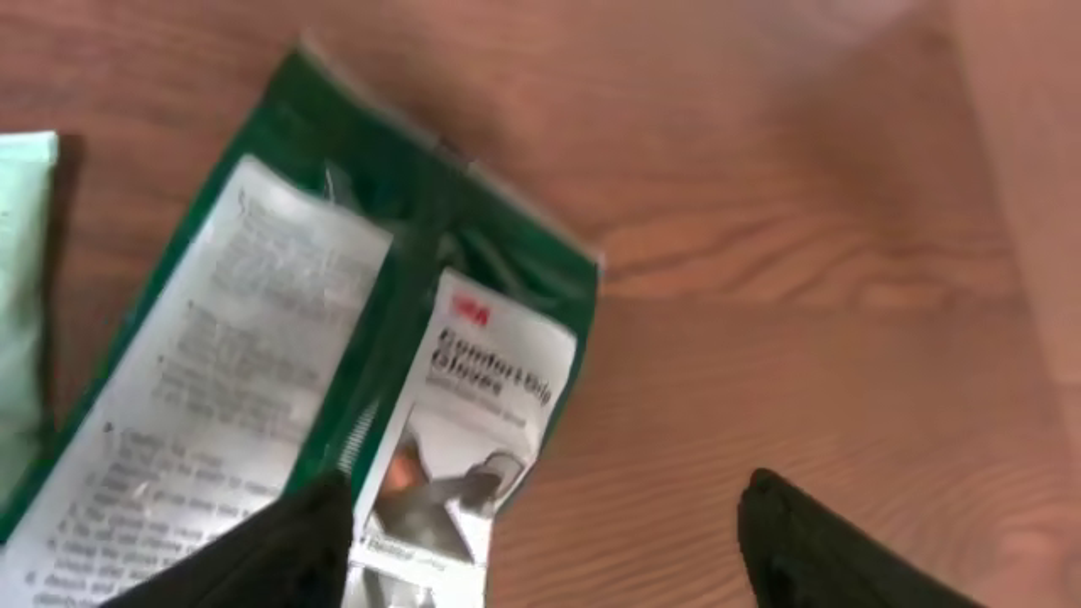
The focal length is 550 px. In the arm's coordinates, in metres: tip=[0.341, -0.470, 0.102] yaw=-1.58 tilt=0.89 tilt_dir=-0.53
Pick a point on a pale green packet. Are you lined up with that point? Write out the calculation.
Pale green packet: at (27, 149)
Going straight down, the gripper lands at: (374, 480)
Error right in the image ~ -0.104 m
Error up in the image ~ 0.088 m
Image right, in the arm's axes = (cos(yaw), sin(yaw)) = (cos(-1.58), sin(-1.58)) = (-0.009, -1.000)
Image up, in the arm's axes = (-sin(yaw), cos(yaw)) = (1.000, -0.009)
Move = error right * image right + error up * image up = -0.104 * (-0.009, -1.000) + 0.088 * (1.000, -0.009) = (0.089, 0.103) m
Goal = tip + move = (0.341, -0.470) + (0.089, 0.103) = (0.430, -0.367) m
Length of the move = sqrt(0.089**2 + 0.103**2) = 0.136 m
Lined up (within 0.02 m)? 0.136 >= 0.02, so no
